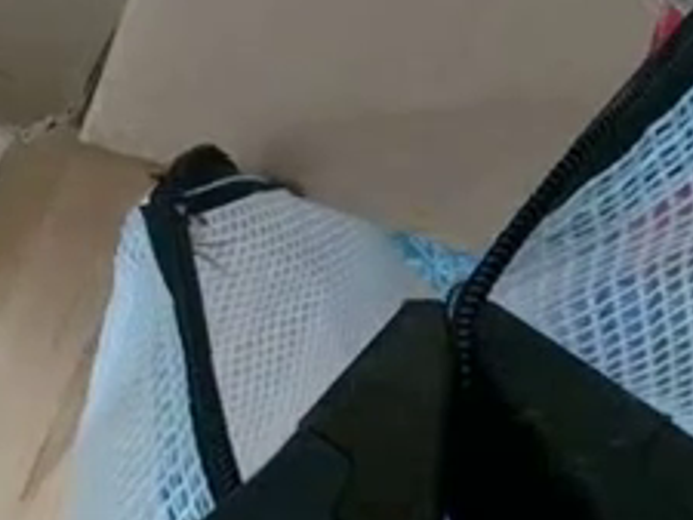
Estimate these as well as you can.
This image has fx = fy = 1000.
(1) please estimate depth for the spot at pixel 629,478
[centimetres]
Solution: 6.7 cm
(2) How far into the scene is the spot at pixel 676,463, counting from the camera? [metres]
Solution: 0.069 m
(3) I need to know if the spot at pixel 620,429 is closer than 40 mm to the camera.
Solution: no
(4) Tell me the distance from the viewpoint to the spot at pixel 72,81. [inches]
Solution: 14.4 in
